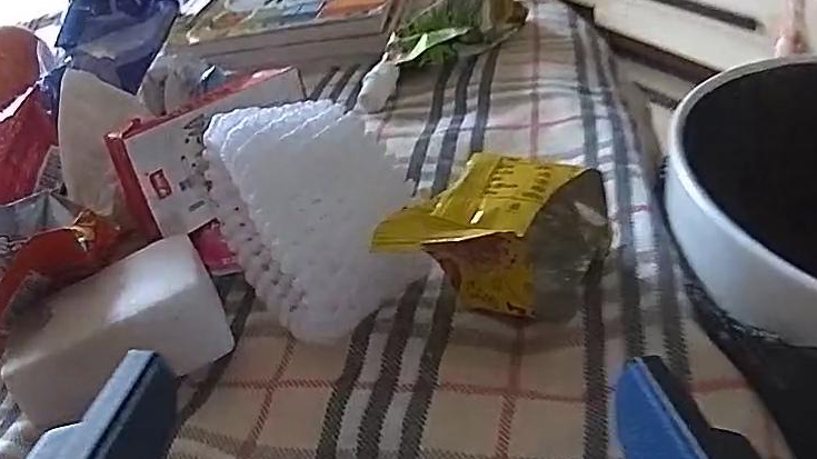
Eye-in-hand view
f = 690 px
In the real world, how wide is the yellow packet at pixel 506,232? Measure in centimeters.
~7 centimeters.
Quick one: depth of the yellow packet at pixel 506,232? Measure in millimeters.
~199 millimeters.
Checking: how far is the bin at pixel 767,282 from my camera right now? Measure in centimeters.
~17 centimeters.
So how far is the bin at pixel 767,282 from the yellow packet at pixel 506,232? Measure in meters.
~0.08 meters.
